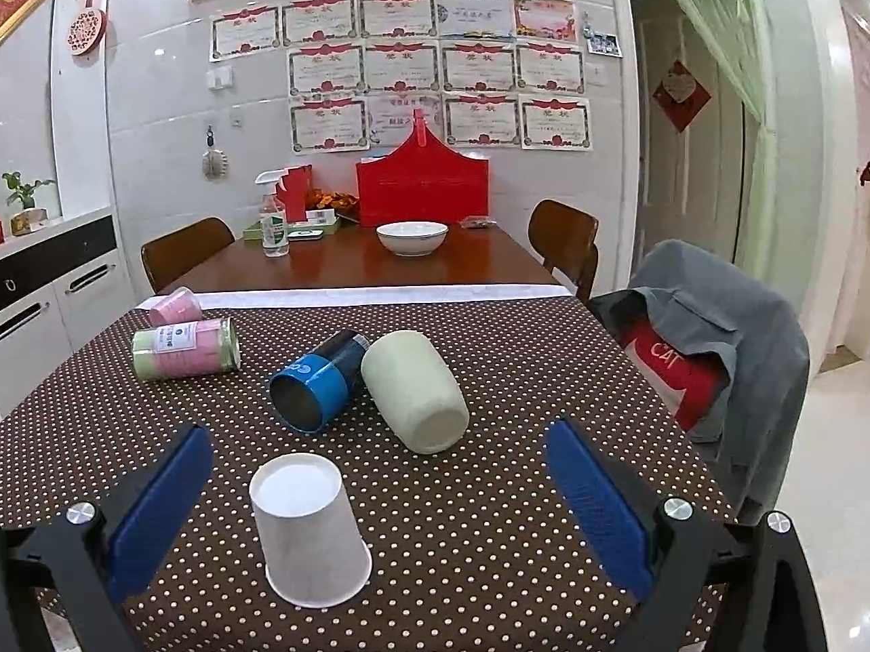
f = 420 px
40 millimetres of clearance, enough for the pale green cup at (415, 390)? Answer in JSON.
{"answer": false}
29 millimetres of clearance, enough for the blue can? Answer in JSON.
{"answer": false}
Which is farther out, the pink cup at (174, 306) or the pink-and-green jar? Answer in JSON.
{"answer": "pink cup"}
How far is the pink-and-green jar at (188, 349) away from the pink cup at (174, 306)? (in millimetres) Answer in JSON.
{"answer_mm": 171}
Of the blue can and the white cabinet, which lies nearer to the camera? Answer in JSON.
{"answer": "blue can"}
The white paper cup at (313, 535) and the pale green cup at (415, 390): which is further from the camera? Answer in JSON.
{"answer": "pale green cup"}
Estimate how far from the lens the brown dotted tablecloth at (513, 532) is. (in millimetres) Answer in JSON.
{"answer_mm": 262}
